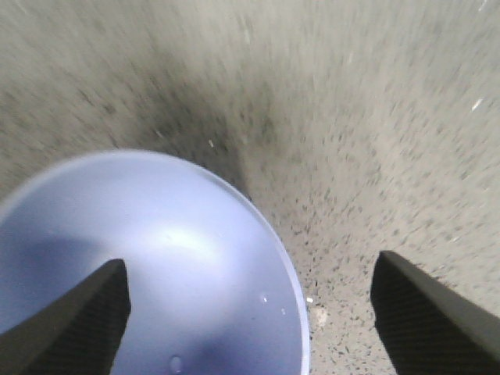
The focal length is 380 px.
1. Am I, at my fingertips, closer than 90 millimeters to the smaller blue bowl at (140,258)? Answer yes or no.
No.
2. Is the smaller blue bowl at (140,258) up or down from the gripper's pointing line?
Down.
